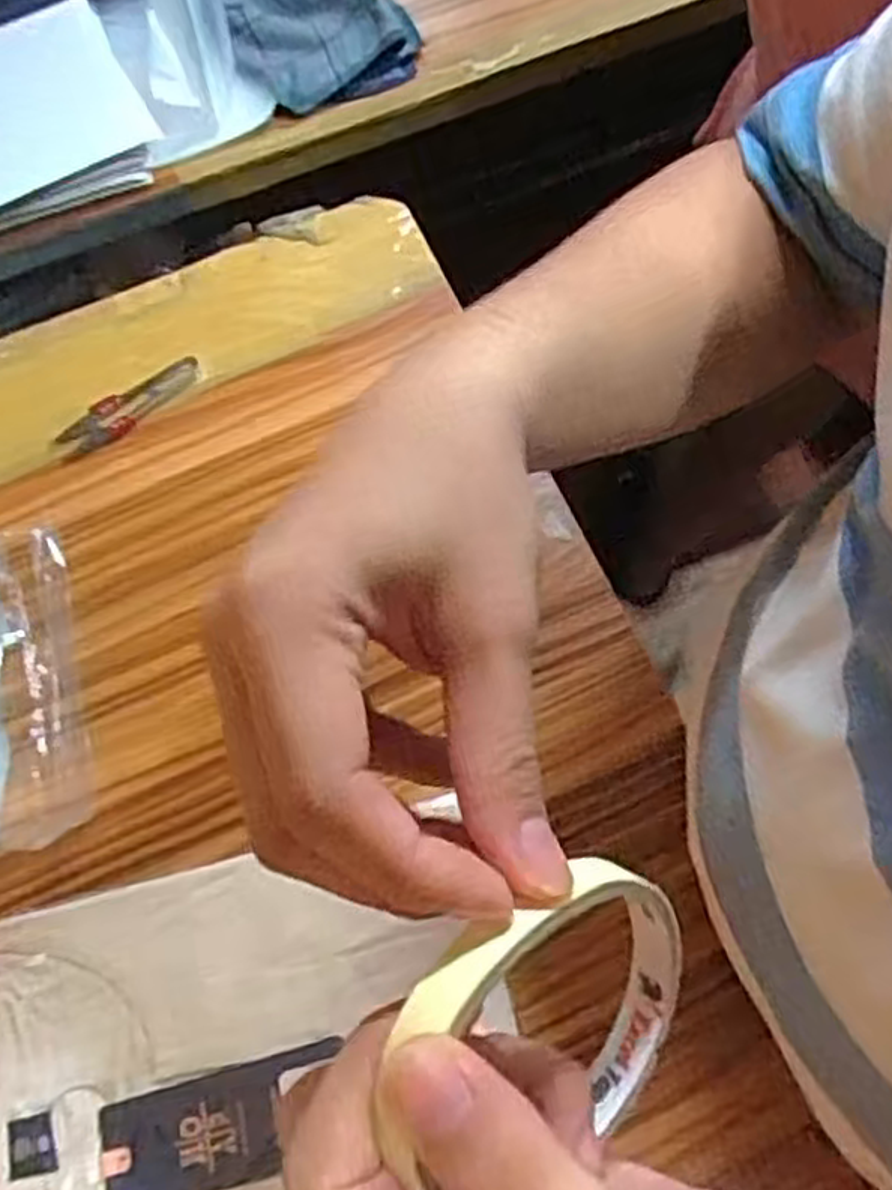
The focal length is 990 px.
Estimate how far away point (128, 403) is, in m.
0.643
